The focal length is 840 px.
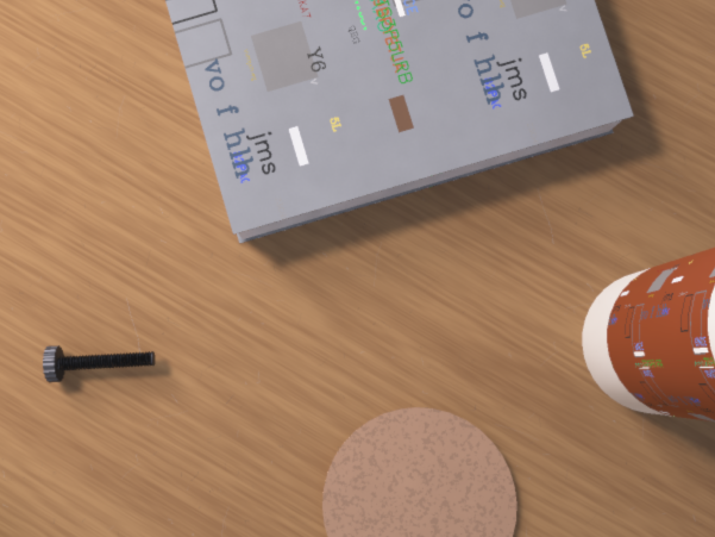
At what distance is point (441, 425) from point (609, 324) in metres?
0.100

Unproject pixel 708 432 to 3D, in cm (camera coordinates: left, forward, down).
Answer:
(-18.6, 45.5, 8.7)

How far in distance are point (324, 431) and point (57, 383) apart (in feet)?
0.477

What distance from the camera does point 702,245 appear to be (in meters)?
0.467

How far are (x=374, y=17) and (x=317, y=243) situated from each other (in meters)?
0.121

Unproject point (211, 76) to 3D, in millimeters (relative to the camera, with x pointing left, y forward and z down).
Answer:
(76, 436, -99)

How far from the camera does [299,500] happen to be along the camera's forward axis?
1.452ft

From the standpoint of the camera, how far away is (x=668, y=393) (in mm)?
368

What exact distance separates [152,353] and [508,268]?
195 mm

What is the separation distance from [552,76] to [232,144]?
0.168 metres

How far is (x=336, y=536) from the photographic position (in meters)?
0.437

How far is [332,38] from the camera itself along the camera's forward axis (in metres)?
0.441

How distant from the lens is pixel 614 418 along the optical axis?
454 mm

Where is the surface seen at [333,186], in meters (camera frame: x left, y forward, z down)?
(0.012, 0.432, -0.042)

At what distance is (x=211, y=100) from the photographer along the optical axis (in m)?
0.435

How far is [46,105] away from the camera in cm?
46.3

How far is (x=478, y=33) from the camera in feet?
1.457
